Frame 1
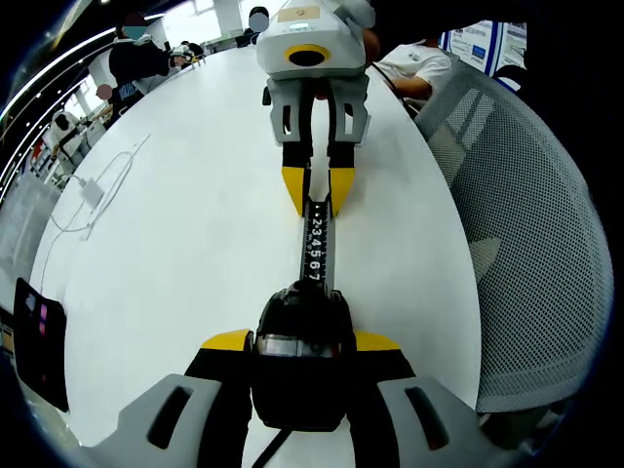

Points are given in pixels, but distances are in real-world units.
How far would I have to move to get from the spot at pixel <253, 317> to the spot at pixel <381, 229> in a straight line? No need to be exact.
6 inches or so.
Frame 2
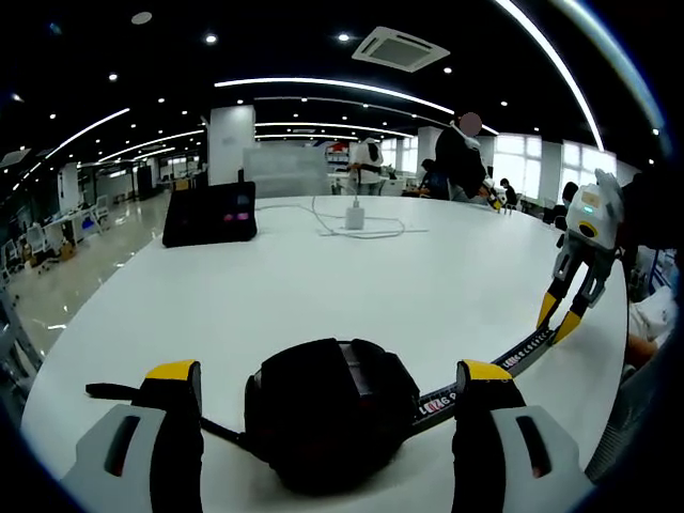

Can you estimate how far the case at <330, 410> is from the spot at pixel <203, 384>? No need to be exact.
About 6 inches, straight-line.
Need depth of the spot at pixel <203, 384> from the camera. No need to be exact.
It's 6 inches away.
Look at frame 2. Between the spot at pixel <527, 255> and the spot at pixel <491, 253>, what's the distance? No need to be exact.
It comes to 6 inches.
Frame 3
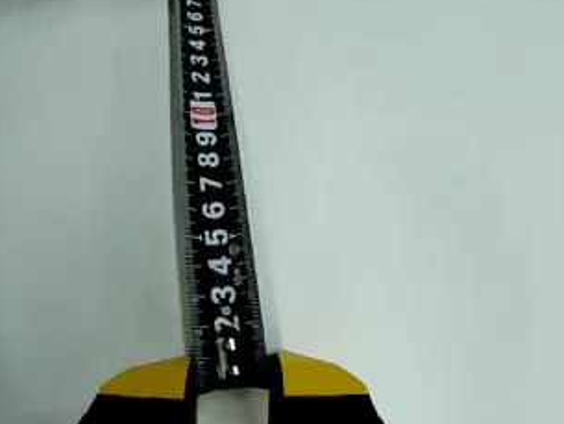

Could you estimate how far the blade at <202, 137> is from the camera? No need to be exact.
Maybe 5 inches.
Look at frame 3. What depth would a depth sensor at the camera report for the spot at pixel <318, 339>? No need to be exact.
About 5 inches from the camera.
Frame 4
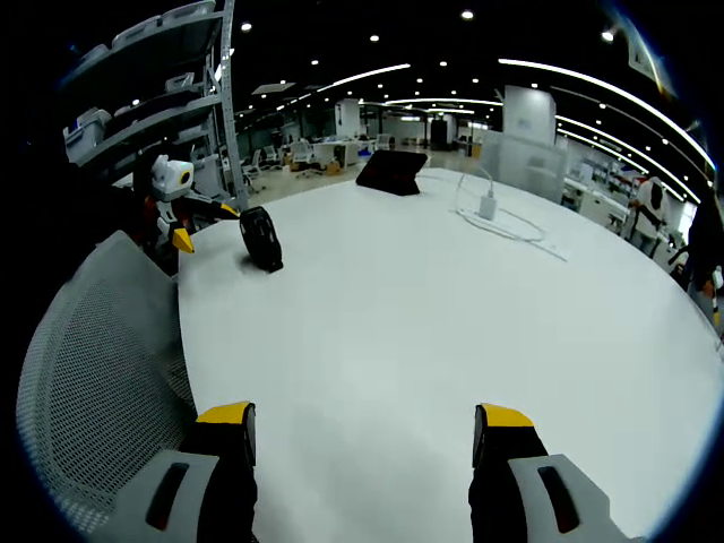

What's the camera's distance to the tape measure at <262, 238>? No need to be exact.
13 inches or so.
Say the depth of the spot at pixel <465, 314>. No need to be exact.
About 10 inches.
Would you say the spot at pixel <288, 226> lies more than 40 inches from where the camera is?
No.
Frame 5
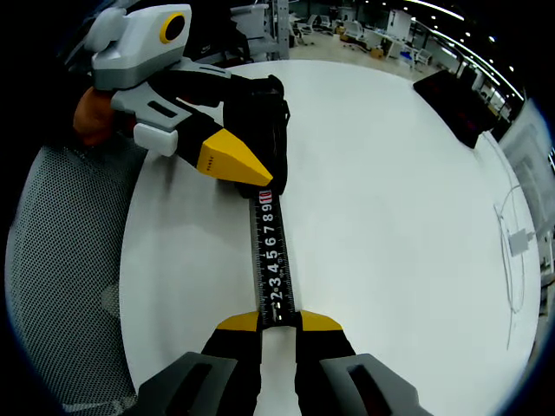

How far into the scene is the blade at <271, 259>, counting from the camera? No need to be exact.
About 5 inches from the camera.
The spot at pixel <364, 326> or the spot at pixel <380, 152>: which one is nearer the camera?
The spot at pixel <364, 326>, by the look of it.
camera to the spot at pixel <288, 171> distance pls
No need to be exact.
Looks like 7 inches.
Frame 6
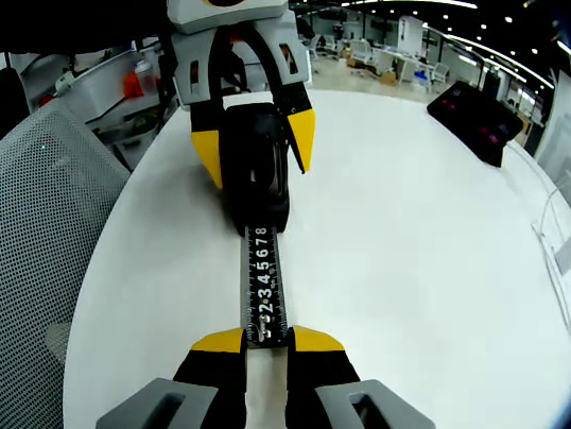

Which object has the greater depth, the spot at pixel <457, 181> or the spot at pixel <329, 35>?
Farther: the spot at pixel <329, 35>
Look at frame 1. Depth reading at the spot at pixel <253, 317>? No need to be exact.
Depth: 6 inches.
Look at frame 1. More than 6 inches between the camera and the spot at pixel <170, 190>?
Yes.
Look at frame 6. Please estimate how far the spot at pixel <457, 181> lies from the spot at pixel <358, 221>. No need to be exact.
Straight line: 8 inches.
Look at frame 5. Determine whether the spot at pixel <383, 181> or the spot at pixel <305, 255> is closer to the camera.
That's the spot at pixel <305, 255>.
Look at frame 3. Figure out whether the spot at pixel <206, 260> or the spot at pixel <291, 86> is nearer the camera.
Pretty sure it's the spot at pixel <206, 260>.
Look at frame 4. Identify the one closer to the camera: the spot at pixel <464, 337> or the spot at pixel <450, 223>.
The spot at pixel <464, 337> is the nearer one.
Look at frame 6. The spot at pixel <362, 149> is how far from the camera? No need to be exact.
That's 11 inches.
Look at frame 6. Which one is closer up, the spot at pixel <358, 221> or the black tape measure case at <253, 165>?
That would be the black tape measure case at <253, 165>.
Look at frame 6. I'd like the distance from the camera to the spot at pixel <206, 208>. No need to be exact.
8 inches from the camera.
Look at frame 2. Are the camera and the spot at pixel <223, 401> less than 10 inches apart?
Yes.
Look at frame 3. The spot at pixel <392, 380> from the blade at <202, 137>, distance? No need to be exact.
Straight line: 4 inches.
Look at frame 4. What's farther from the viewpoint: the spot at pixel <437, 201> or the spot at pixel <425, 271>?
The spot at pixel <437, 201>, I'd say.
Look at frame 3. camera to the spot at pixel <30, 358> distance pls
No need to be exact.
5 inches, roughly.
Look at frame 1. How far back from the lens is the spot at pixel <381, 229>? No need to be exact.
About 8 inches.
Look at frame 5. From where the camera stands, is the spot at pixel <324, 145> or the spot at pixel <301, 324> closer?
That's the spot at pixel <301, 324>.
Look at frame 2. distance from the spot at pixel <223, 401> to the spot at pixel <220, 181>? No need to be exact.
Roughly 209 inches.
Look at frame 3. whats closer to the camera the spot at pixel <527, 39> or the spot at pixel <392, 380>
The spot at pixel <392, 380>, I think.
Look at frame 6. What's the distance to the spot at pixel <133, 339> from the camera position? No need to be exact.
Estimated at 4 inches.
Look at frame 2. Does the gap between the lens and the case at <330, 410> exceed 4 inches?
No.
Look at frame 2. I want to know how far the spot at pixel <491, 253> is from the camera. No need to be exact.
Roughly 18 inches from the viewpoint.
